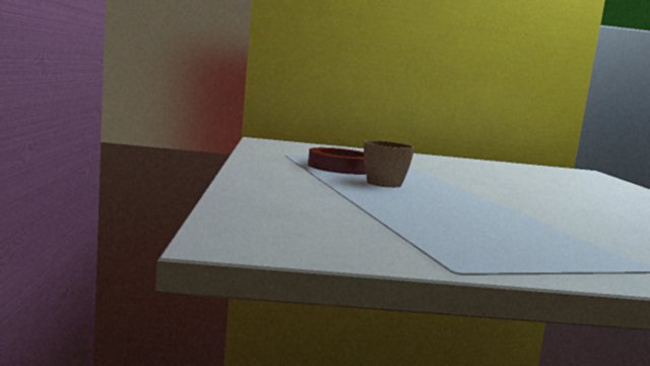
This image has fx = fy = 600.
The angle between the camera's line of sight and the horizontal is 11 deg.
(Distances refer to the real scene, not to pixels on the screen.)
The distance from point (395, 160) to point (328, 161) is 0.13 m.
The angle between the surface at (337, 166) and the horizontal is 90 deg.
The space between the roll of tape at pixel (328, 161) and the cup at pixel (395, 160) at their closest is 0.03 m.
